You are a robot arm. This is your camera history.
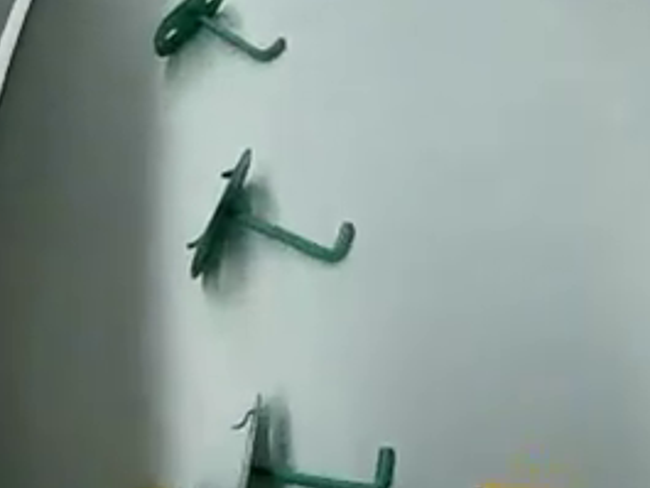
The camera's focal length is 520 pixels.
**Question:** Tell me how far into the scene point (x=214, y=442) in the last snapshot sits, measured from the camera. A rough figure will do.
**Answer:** approximately 14 cm

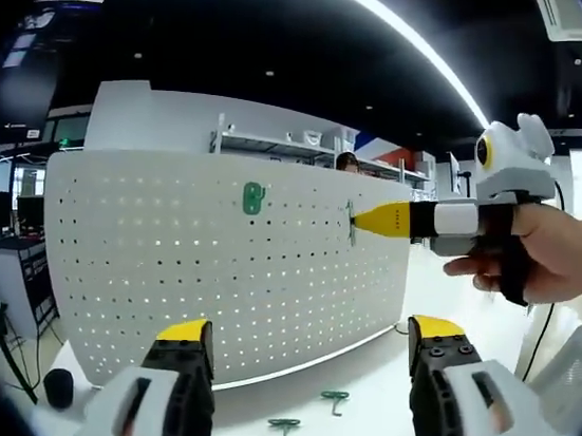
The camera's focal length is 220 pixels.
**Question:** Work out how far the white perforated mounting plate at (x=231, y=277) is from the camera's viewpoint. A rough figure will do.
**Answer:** approximately 30 cm

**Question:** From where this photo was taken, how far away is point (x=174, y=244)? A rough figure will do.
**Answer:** approximately 26 cm

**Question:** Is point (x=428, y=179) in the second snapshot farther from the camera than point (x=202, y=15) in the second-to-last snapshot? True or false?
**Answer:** true

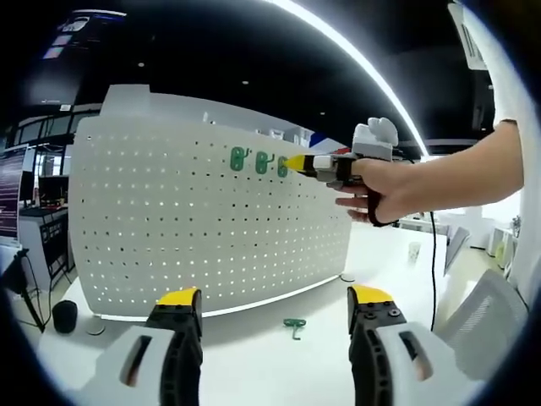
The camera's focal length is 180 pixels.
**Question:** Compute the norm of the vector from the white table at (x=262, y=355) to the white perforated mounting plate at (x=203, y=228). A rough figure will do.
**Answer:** approximately 24 cm

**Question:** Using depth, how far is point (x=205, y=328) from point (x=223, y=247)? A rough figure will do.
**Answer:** approximately 17 cm

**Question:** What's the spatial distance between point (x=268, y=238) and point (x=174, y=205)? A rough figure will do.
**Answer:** approximately 20 cm

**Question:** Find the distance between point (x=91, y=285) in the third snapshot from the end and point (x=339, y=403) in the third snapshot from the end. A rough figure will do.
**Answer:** approximately 9 cm

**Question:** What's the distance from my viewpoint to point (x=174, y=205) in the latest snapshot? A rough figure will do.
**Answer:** approximately 26 cm

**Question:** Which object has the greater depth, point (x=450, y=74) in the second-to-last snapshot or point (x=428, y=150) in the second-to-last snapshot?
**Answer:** point (x=428, y=150) in the second-to-last snapshot

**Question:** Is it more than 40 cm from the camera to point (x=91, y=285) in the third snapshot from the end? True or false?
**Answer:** false

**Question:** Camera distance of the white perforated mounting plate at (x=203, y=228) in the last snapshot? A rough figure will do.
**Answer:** approximately 29 cm

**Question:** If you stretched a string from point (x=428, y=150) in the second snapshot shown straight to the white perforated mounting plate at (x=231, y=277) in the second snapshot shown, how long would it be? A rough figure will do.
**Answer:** approximately 551 cm

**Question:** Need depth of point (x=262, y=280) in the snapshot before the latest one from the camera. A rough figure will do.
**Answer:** approximately 32 cm

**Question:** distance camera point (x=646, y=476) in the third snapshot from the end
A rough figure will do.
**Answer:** approximately 13 cm

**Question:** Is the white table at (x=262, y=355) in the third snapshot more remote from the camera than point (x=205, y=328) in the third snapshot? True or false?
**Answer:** false

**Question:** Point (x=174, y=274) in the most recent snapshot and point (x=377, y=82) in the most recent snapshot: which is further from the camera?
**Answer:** point (x=377, y=82) in the most recent snapshot

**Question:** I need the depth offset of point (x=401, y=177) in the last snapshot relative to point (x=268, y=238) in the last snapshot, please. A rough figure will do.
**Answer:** approximately -19 cm

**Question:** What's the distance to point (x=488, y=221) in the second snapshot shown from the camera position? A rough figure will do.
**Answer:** approximately 11 cm

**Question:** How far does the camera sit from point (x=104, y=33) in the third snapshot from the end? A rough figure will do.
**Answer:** approximately 22 cm

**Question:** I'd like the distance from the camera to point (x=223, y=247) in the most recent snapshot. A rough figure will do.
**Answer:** approximately 32 cm

